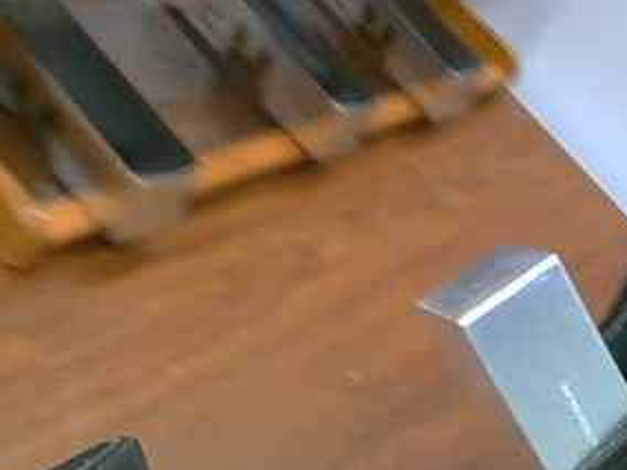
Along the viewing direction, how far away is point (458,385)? About 0.530 m.
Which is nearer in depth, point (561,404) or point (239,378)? I'd say point (561,404).
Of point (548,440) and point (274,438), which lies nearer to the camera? point (548,440)
